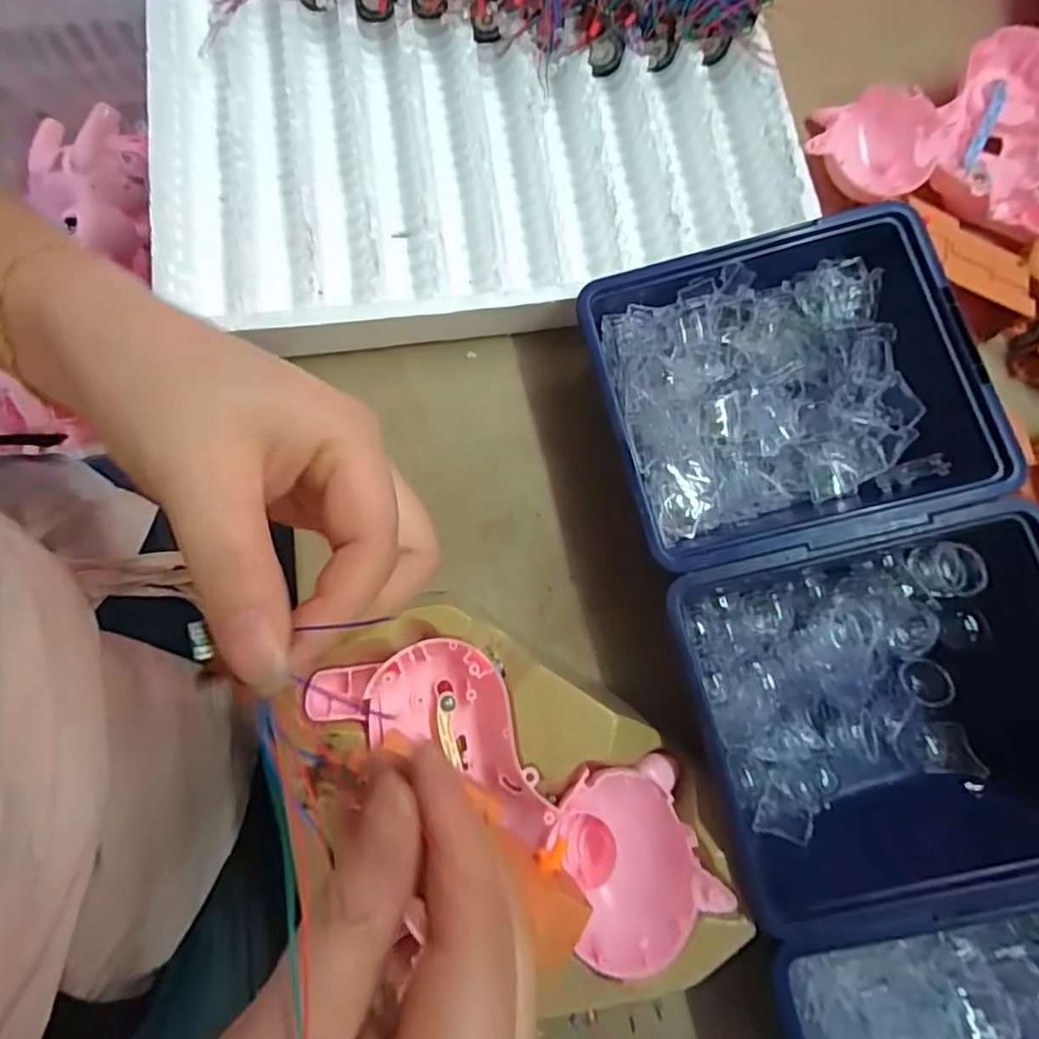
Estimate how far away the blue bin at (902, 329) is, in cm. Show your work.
Endpoints: (614, 433), (971, 337)
True size ≈ 18.1 cm
Apparent size = sqrt((971 - 614)^2 + (433 - 337)^2) = 370 px
Focal length ≈ 610 px
Depth = focal length * true size / apparent size = 610 * 18.1 / 370 = 29.8 cm
